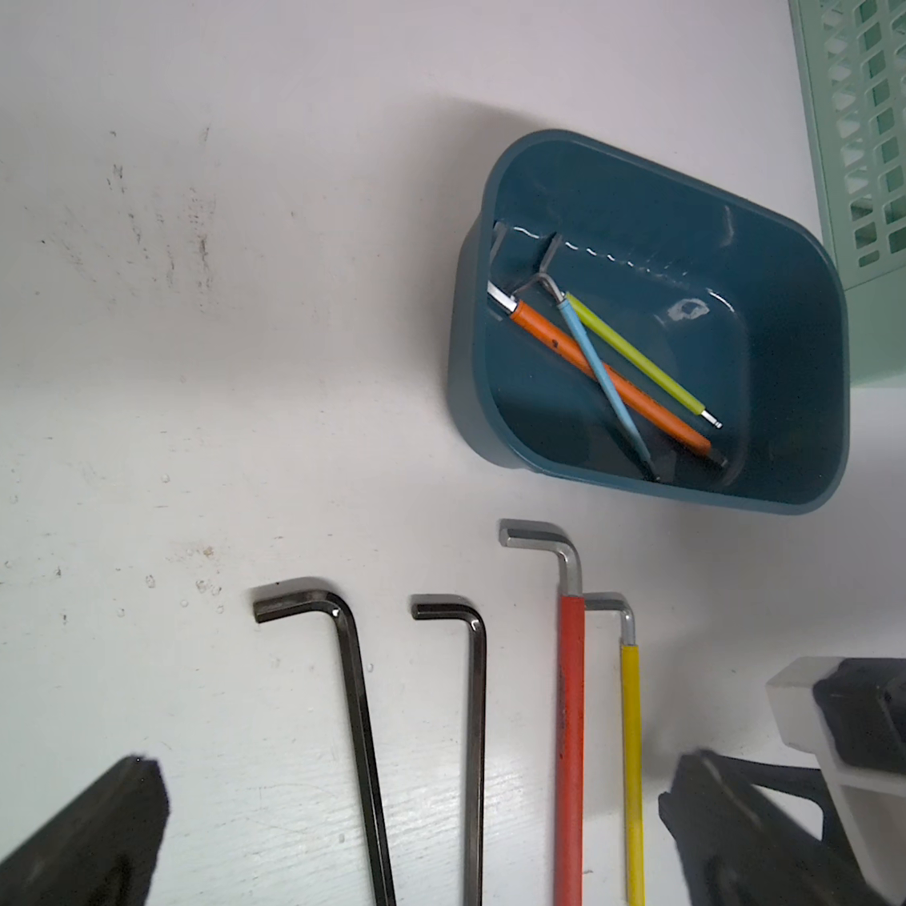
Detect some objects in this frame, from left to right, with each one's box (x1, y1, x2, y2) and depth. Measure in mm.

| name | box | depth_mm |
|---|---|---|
| dark blue plastic bin | [448, 130, 848, 514] | 369 |
| orange hex key | [487, 283, 728, 468] | 316 |

